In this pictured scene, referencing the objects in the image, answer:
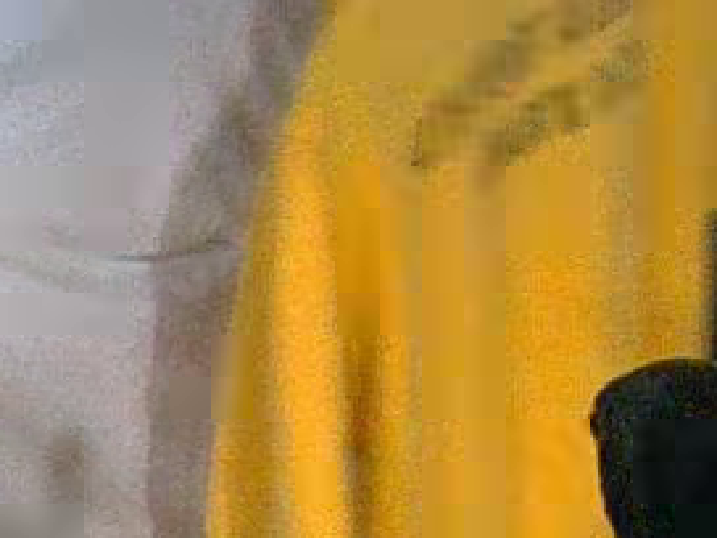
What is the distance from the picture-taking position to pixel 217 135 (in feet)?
1.73

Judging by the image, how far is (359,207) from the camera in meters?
0.39

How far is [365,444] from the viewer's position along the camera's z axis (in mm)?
429

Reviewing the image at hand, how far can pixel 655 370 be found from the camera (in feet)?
0.34

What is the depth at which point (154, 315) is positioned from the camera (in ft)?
1.69

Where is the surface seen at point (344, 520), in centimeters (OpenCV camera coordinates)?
(-0.6, 9.9, 42.2)

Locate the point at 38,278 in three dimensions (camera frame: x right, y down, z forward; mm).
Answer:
(-141, 3, 459)

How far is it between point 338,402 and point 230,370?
42 millimetres

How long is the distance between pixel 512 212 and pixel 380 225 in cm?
8.7

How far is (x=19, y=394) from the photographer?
0.46 metres

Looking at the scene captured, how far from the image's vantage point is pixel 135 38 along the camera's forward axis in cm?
47.7

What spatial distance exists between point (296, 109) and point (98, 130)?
0.477 ft

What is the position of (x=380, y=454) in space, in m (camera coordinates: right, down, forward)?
(0.008, 0.074, 0.433)

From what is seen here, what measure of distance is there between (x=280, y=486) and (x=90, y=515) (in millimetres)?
147

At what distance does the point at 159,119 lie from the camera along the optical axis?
49.7cm

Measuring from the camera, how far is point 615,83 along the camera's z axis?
0.50 m

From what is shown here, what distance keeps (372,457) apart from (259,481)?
0.156ft

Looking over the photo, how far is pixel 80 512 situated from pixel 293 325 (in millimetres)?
192
